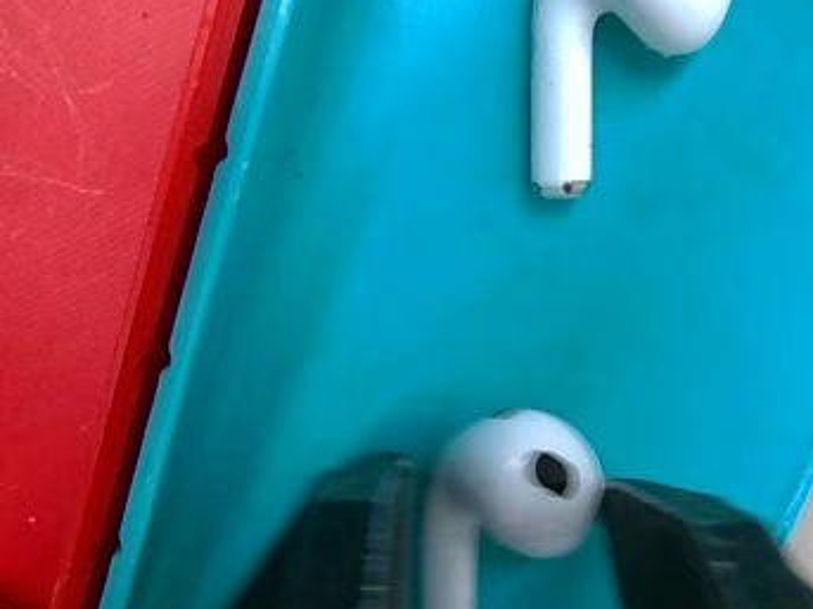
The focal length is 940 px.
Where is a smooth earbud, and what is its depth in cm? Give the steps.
Location: (501, 501)
Endpoints: (423, 576), (579, 434)
Apparent span = √((579 − 423)² + (576 − 434)²) = 211 px
True span ≈ 2.2 cm
Depth = focal length × true span ÷ apparent span = 940 × 2.2 ÷ 211 = 9.8 cm
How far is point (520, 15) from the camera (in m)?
0.10
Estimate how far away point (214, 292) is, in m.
0.07
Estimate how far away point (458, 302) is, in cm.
10.2
